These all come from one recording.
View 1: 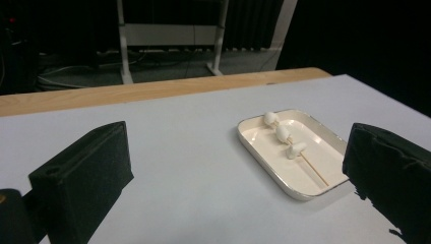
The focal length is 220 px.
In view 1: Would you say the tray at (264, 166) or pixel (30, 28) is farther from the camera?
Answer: pixel (30, 28)
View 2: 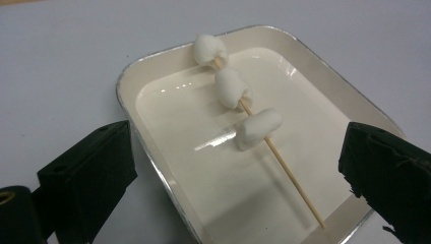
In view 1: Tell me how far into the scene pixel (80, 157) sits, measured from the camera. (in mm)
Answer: 64 millimeters
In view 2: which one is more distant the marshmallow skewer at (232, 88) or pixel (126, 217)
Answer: the marshmallow skewer at (232, 88)
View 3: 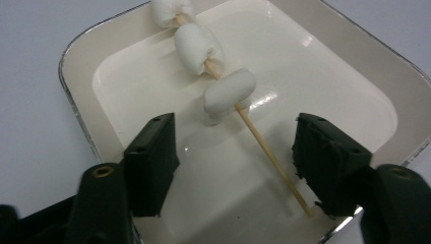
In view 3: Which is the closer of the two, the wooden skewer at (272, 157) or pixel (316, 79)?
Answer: the wooden skewer at (272, 157)
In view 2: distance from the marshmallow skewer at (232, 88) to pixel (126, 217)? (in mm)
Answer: 93 millimeters
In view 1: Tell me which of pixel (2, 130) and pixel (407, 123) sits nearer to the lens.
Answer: pixel (2, 130)
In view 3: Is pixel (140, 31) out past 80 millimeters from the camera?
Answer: yes
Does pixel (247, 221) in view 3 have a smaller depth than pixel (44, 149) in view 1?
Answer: yes
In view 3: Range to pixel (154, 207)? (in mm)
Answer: 68 millimeters
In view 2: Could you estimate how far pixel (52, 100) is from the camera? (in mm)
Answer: 141 millimeters
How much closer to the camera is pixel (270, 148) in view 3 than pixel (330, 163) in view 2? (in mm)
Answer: 33 millimeters
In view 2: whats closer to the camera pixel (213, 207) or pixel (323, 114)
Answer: pixel (213, 207)
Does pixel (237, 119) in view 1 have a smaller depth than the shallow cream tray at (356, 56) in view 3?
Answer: no
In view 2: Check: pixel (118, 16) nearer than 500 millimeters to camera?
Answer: yes
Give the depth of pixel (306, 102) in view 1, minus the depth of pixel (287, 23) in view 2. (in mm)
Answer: 231 millimeters
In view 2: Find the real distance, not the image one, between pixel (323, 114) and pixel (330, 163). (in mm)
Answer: 41 millimeters
